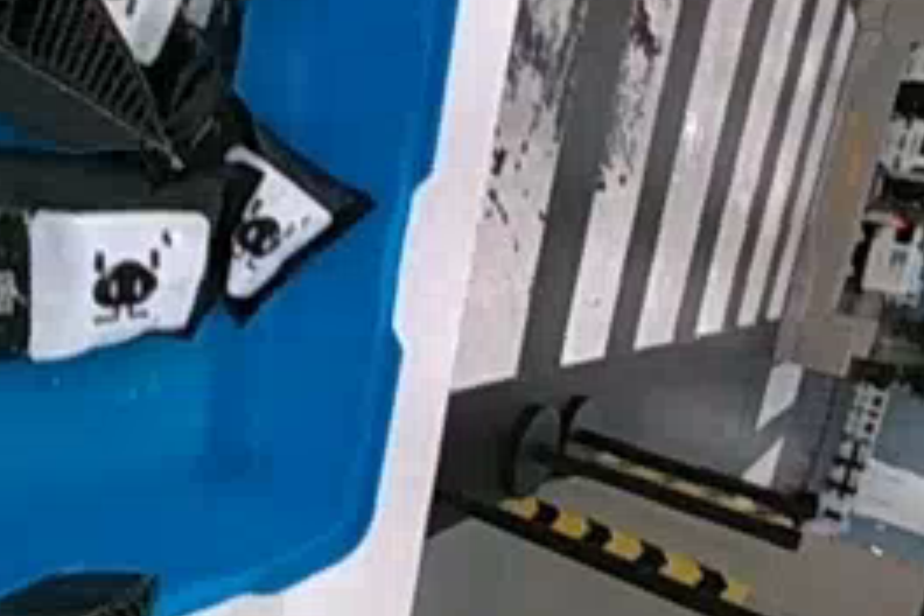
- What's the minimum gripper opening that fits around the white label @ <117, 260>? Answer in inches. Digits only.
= 2.5
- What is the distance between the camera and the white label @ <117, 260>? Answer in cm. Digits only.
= 27.3
